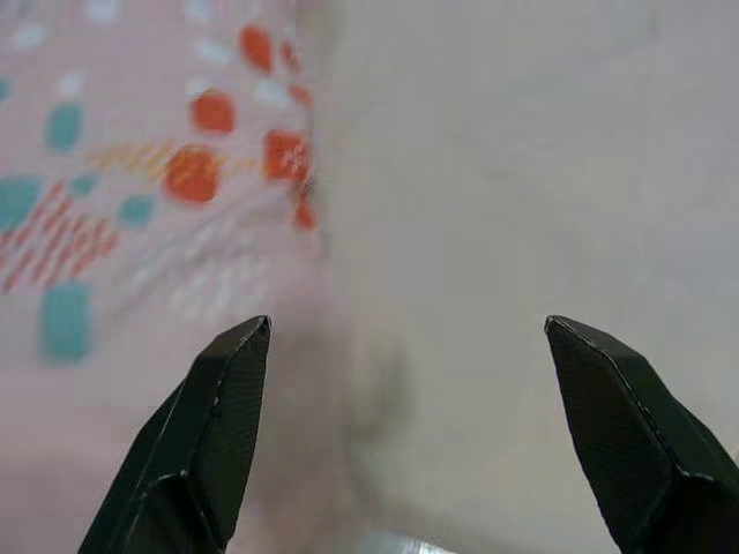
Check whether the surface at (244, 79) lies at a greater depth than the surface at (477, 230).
no
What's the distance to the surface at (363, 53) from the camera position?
49.1 cm
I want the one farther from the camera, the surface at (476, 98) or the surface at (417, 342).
the surface at (476, 98)
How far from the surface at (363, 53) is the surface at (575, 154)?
23.9 cm
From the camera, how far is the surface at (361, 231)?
39.2 cm
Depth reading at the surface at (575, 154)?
41.9 cm
